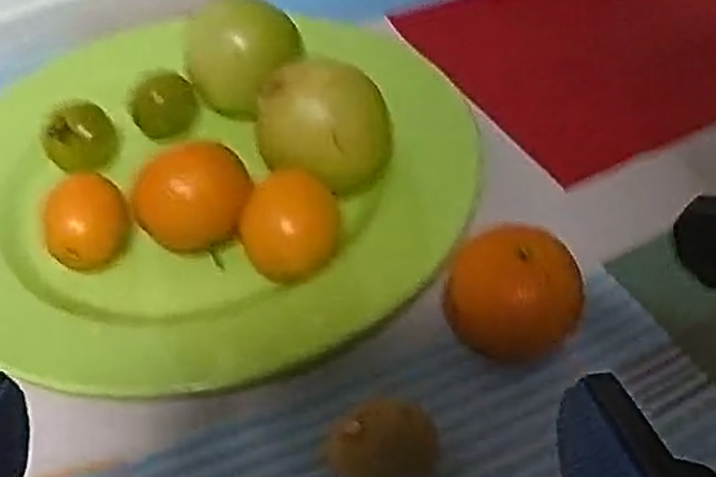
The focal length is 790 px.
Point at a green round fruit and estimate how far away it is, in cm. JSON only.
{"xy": [239, 35], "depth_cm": 31.7}
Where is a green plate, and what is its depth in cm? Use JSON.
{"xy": [146, 327], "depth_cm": 24.8}
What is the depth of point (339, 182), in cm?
27.4
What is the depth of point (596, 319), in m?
0.237
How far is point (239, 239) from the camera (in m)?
0.255
